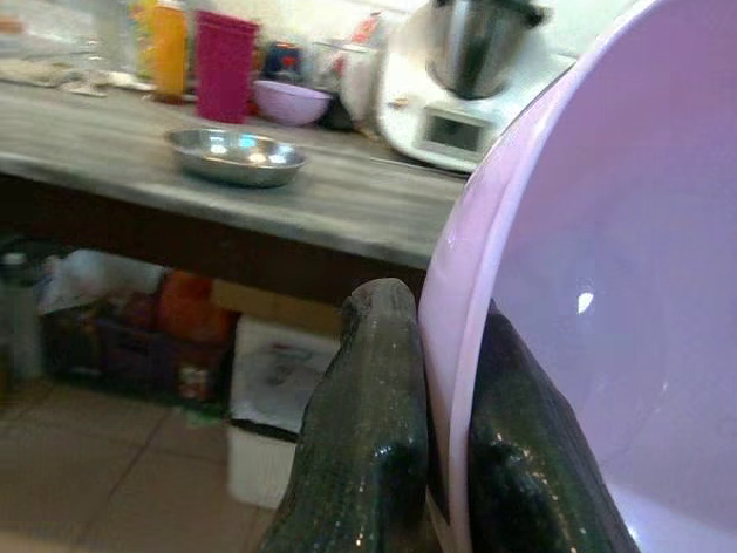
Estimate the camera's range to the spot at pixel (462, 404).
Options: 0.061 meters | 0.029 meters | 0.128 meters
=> 0.061 meters
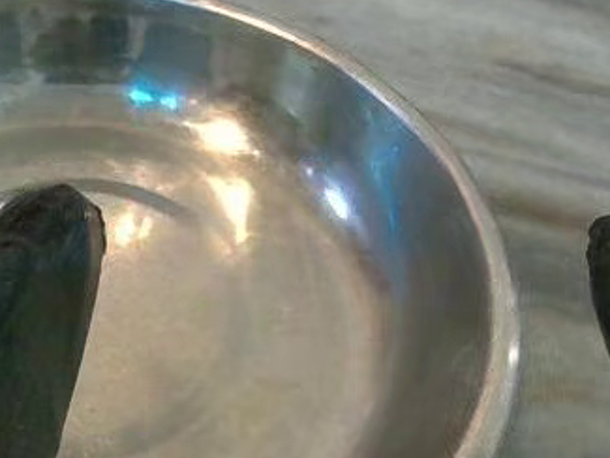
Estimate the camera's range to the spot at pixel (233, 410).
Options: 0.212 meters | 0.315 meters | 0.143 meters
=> 0.143 meters
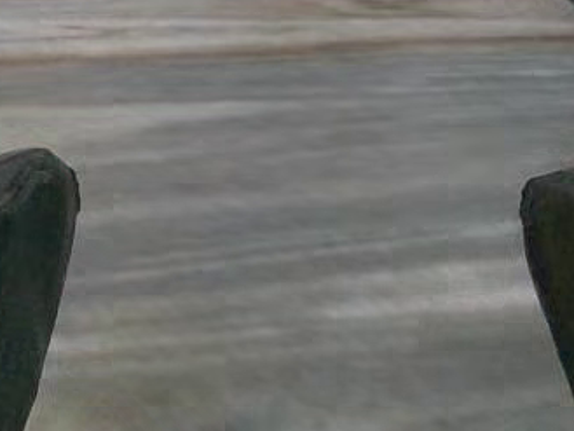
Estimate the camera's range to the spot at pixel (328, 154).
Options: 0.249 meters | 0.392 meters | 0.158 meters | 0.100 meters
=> 0.249 meters
